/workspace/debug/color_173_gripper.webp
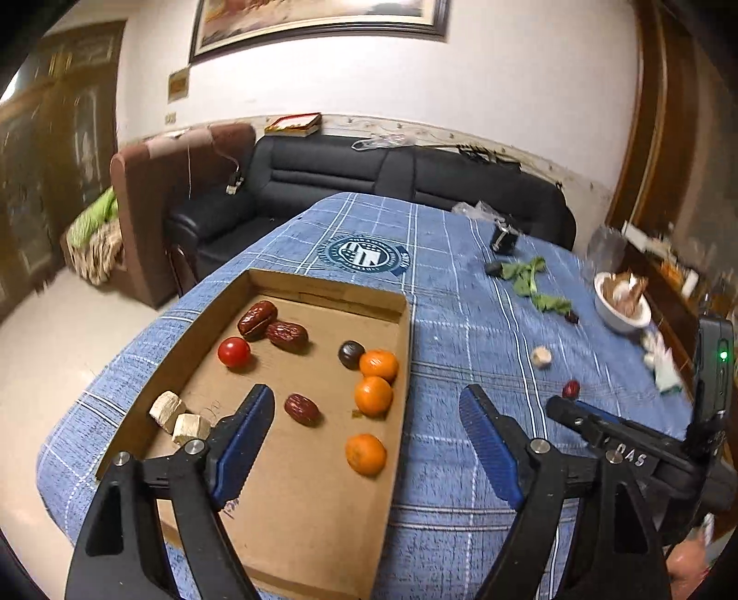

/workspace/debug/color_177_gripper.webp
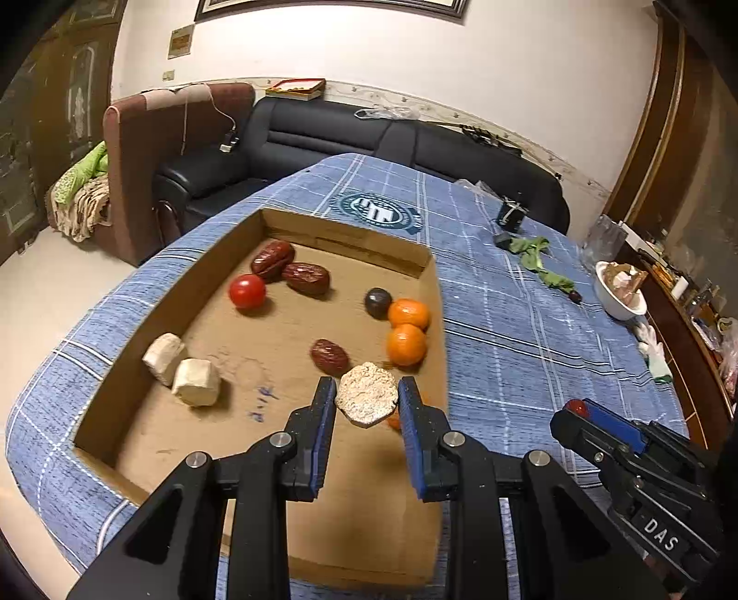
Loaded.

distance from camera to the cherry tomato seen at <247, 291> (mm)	213
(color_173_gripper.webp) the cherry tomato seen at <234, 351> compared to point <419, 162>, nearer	cherry tomato seen at <234, 351>
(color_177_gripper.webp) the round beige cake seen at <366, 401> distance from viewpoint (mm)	115
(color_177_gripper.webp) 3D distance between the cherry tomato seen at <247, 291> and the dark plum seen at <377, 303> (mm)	113
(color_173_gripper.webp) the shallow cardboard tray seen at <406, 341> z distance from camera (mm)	270
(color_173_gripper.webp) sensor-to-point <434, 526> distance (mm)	164
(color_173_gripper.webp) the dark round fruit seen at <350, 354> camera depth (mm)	273
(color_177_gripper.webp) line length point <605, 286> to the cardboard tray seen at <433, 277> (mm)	404
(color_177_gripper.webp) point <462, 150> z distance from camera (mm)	1176
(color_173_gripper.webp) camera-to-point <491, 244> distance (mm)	566
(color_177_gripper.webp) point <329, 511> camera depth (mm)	134
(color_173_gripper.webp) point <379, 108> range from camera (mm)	1328
